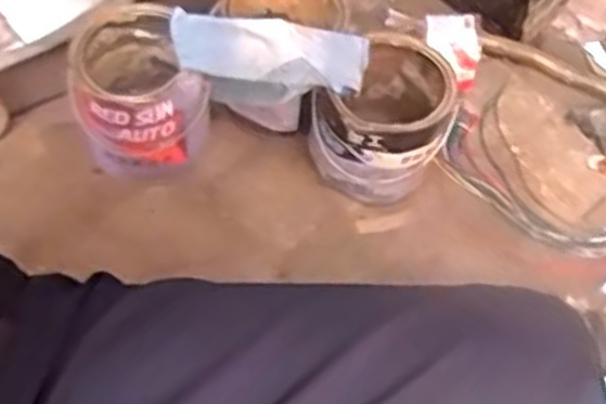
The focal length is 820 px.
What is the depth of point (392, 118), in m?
0.960
